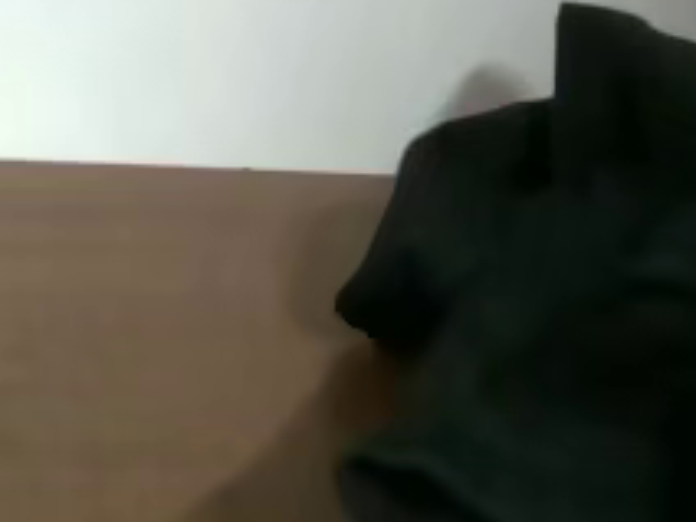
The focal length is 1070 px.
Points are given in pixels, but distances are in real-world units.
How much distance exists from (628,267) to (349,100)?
0.309m

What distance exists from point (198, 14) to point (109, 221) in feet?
0.424

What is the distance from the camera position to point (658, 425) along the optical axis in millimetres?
307

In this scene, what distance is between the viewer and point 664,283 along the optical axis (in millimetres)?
330

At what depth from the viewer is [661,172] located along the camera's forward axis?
383 millimetres

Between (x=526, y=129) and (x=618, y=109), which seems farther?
(x=526, y=129)

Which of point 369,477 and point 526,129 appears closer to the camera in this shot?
point 369,477

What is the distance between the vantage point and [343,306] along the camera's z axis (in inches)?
18.50

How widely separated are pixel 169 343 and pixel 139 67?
20.5 cm

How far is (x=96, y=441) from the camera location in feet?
1.268

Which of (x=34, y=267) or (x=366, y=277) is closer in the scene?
(x=366, y=277)

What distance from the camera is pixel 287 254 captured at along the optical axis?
0.538 metres

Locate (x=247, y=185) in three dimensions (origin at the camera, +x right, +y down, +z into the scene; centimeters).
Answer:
(-5.8, -4.3, 60.4)

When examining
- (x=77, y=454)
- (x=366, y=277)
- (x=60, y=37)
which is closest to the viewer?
(x=77, y=454)

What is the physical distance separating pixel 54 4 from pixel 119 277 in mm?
172

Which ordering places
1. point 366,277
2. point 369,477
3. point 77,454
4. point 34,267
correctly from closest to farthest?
1. point 369,477
2. point 77,454
3. point 366,277
4. point 34,267

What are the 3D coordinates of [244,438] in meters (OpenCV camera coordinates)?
(-0.040, 0.067, 0.403)

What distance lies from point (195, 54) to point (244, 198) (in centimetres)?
8.7

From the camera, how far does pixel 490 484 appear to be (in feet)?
0.950

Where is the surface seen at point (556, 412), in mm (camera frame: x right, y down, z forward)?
(58, 44, 319)

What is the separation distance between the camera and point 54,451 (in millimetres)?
379

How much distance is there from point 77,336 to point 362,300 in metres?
0.122

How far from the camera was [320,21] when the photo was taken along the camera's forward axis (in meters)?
0.603
